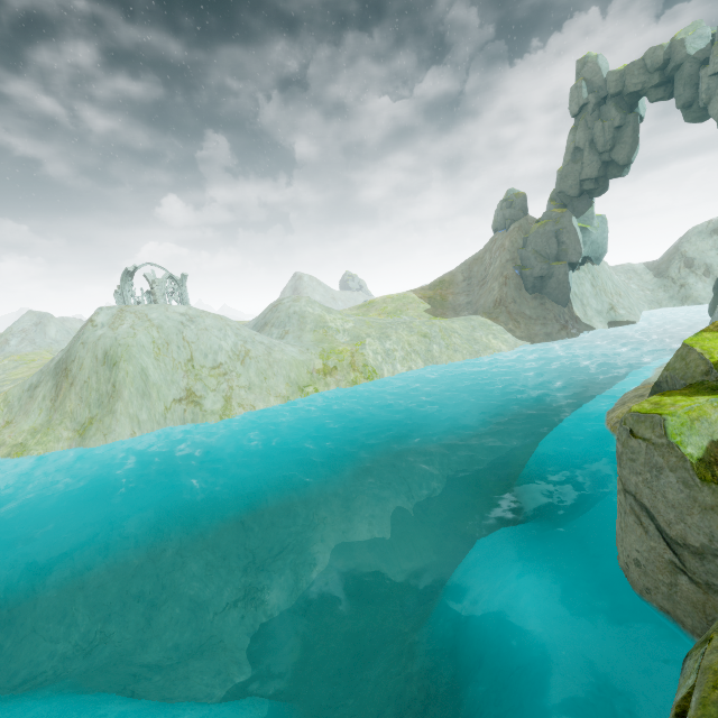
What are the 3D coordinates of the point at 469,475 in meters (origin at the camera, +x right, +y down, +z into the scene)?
(8.23, 8.65, 26.75)

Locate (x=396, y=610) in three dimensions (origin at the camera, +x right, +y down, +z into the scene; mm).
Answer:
(1682, 11269, 16062)

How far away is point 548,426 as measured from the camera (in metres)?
31.1

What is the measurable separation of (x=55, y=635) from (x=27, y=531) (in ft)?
18.9

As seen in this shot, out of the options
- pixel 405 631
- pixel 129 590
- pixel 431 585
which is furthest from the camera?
pixel 431 585

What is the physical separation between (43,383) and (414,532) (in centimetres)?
2853

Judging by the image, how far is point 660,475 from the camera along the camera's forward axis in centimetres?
734

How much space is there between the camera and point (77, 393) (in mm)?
24516

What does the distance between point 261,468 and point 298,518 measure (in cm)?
382

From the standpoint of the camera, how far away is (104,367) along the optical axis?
24609 millimetres

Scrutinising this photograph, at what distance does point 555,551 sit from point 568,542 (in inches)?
22.5

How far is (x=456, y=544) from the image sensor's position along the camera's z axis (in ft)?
73.6

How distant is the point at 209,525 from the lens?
65.3ft

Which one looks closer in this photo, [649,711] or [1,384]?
[649,711]

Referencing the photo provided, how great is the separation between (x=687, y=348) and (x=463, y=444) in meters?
19.5

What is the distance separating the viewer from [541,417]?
31734 millimetres

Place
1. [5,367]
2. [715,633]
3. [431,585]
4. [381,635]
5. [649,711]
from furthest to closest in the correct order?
[5,367] > [431,585] > [381,635] > [649,711] > [715,633]

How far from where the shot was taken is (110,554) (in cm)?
1814

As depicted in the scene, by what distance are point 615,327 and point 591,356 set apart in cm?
735

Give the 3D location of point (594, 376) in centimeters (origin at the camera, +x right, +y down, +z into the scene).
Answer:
(2471, 183, 3775)

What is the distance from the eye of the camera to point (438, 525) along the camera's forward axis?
2388 centimetres

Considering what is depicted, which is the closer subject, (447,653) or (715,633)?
(715,633)

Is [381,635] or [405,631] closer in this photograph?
[405,631]
